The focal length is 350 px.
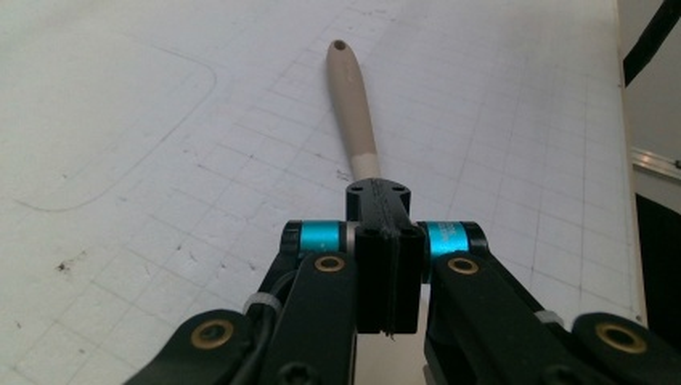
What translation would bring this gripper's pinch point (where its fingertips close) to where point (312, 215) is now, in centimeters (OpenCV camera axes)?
(-2.5, 0.5, 7.3)

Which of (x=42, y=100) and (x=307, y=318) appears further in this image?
(x=42, y=100)

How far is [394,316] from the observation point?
0.248ft

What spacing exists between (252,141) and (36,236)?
11.9 centimetres

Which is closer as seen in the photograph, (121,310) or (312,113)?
(121,310)

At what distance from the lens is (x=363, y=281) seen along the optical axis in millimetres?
74

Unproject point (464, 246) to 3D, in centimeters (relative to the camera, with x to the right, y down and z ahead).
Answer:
(2.6, 1.1, 7.4)

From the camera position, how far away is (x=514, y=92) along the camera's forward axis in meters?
0.261

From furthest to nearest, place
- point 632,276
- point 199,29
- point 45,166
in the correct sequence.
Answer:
point 199,29
point 45,166
point 632,276

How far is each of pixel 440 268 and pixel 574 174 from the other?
0.648ft

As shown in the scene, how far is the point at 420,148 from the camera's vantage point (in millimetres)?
221

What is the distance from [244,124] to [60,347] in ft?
0.478

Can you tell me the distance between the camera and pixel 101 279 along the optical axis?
16.0 cm

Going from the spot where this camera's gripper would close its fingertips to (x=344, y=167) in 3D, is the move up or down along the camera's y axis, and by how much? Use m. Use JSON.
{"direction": "up", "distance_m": 0.022}

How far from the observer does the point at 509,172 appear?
0.213m

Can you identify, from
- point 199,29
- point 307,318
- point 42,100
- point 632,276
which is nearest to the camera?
point 307,318

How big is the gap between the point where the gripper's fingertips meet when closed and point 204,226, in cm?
10.4

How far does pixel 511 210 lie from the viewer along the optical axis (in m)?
0.196

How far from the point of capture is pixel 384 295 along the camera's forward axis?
0.075 m

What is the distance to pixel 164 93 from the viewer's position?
9.38 inches

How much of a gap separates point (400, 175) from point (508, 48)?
181 millimetres

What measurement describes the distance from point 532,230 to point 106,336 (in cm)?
21.2

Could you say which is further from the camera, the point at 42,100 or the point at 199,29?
the point at 199,29

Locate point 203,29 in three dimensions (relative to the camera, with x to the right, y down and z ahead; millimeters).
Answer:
(-114, -135, 287)

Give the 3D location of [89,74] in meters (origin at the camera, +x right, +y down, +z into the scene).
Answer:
(-0.179, -0.084, 0.246)

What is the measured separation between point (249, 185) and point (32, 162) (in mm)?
126

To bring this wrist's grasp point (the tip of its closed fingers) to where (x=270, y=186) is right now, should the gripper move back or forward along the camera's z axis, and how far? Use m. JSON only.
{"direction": "forward", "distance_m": 0.083}
